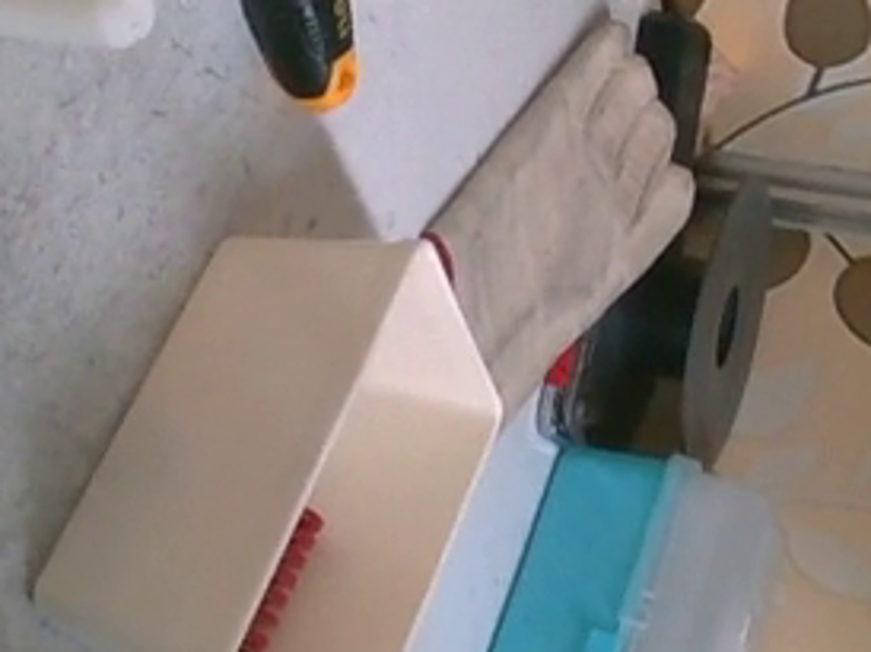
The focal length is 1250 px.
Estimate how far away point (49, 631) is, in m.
0.357
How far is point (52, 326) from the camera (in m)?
0.334
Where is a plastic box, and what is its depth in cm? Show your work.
Location: (634, 605)
Edges: (521, 570), (752, 651)
Apparent size = sqrt((752 - 521)**2 + (651 - 570)**2) = 245 px
Physical size ~ 14.1 cm
Distance from the camera = focal length * physical size / apparent size = 1250 * 14.1 / 245 = 71.9 cm
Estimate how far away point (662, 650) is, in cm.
69.1
